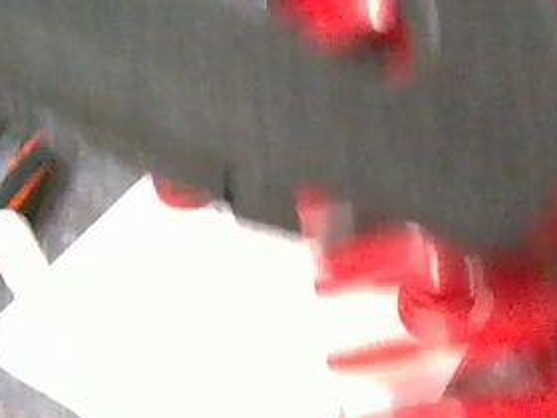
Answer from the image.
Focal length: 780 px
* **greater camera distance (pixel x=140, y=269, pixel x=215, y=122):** Pixel x=140, y=269.
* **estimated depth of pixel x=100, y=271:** 32.2 centimetres.
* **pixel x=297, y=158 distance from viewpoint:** 4.7 centimetres.
